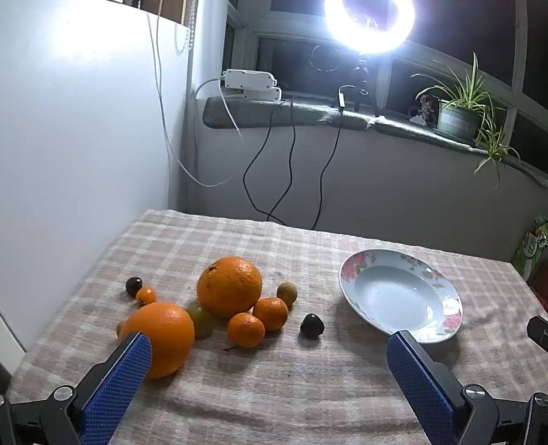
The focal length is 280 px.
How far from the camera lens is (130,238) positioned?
1.359 feet

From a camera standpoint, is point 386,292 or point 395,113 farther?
point 395,113

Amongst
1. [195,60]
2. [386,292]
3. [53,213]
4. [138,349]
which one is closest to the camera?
[138,349]

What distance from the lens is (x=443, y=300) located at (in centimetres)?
32.3

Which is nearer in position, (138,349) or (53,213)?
(138,349)

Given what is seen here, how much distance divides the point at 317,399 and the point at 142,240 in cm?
34.4

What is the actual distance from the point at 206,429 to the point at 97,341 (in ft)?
0.504

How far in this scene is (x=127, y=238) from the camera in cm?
41.3

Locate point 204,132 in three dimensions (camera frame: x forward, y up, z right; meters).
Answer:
(0.696, 0.239, -0.181)

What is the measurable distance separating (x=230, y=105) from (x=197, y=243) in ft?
1.342

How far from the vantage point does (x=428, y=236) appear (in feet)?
2.553

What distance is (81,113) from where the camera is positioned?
0.297 meters

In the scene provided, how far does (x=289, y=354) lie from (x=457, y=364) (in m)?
0.207

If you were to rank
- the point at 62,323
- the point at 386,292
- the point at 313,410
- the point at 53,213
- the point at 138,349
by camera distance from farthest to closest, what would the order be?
the point at 386,292, the point at 53,213, the point at 62,323, the point at 313,410, the point at 138,349

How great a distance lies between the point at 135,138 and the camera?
460mm

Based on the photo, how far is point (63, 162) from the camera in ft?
0.921

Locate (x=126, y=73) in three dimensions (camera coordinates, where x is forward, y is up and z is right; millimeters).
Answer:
(380, 260, -245)

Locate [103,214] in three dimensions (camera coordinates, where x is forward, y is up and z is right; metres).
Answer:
(0.390, 0.018, -0.272)

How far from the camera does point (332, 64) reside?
1.279m

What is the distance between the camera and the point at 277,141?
2.231ft

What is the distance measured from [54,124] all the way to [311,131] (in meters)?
0.559

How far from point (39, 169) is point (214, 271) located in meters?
0.247

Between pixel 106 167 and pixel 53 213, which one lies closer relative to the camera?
pixel 53 213
